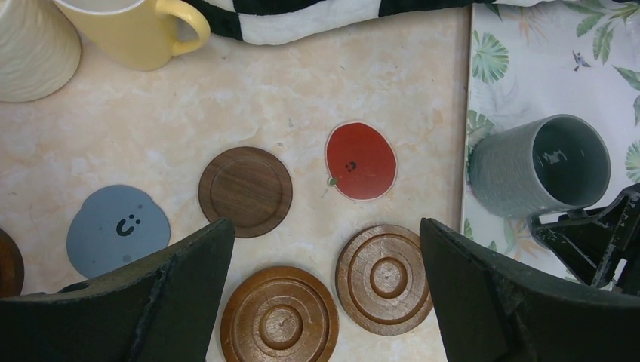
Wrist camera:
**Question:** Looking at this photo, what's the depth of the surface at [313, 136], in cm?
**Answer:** around 34.9cm

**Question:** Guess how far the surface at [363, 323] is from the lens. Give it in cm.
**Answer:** around 31.9cm

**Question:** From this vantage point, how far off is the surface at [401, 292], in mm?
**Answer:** around 333mm

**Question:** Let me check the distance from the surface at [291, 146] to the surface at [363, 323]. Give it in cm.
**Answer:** around 19.2cm

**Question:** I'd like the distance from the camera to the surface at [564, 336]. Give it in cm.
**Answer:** around 5.9cm

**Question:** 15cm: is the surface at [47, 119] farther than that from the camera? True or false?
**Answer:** true

